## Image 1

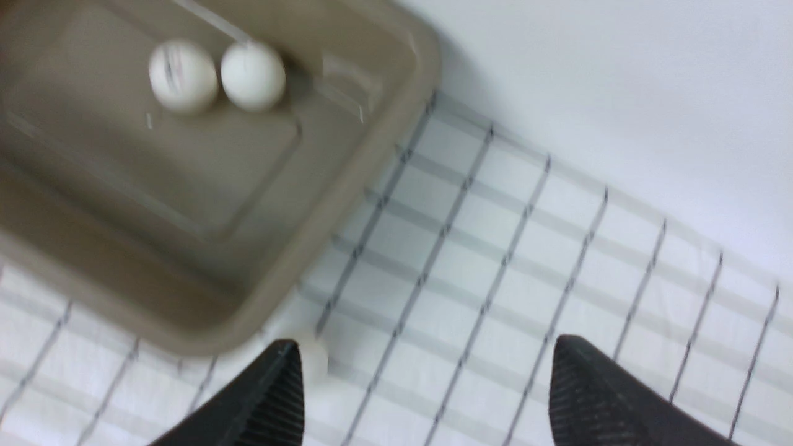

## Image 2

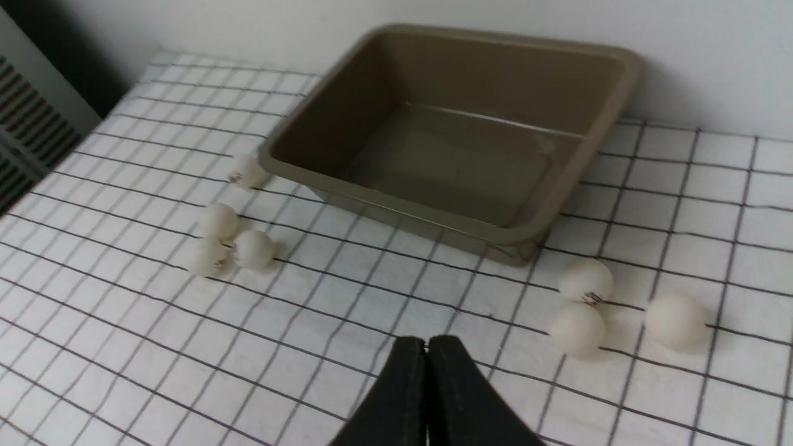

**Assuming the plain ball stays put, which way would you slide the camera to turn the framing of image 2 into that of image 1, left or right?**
Right.

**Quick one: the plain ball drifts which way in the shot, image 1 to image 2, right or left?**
Right.

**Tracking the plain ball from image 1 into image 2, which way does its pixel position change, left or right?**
Right.

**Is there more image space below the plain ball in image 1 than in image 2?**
Yes.

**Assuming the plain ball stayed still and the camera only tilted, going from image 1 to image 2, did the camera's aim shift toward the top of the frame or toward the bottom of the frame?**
Toward the top of the frame.

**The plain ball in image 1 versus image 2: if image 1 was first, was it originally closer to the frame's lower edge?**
No.

